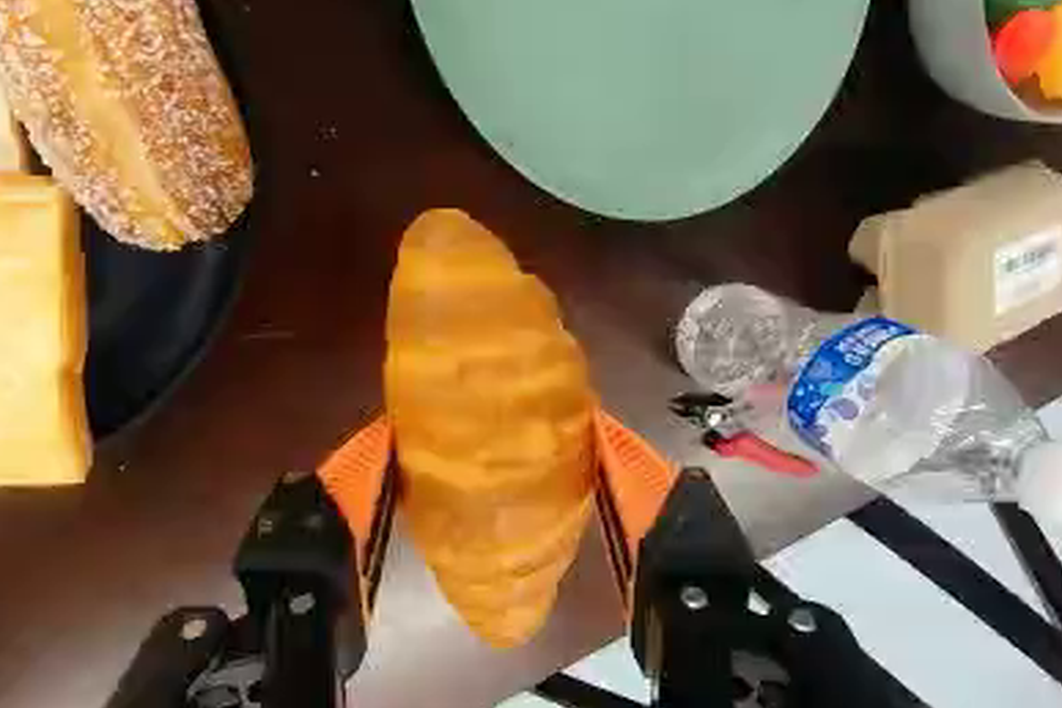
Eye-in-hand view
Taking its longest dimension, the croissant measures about 0.125 m.
